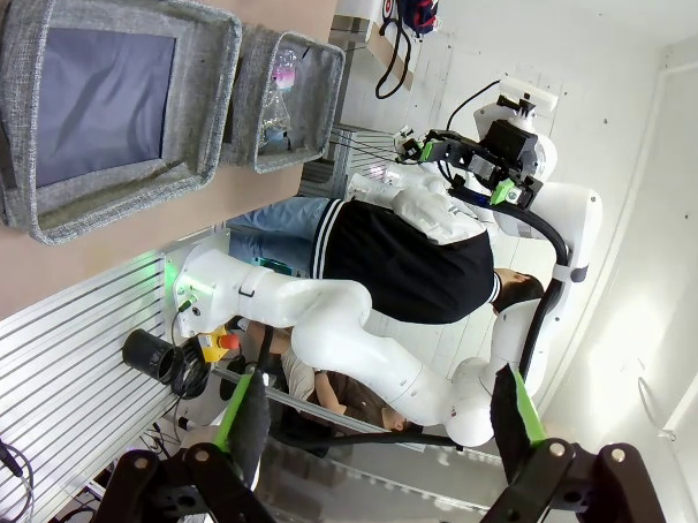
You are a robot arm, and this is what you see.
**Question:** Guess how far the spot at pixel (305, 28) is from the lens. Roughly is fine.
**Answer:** 75 cm

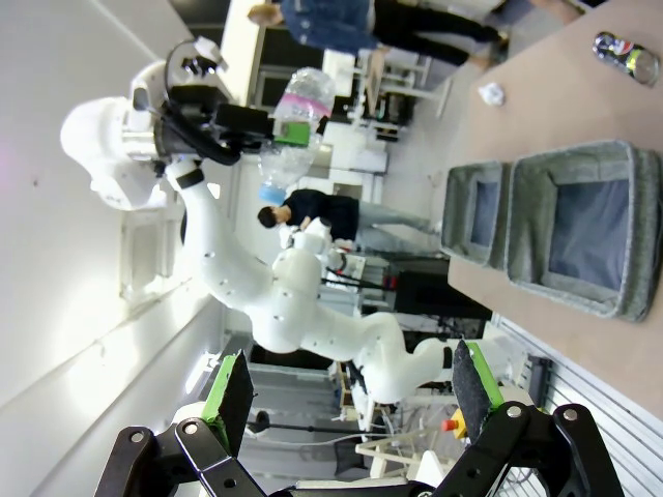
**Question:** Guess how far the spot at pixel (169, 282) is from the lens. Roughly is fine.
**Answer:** 353 cm

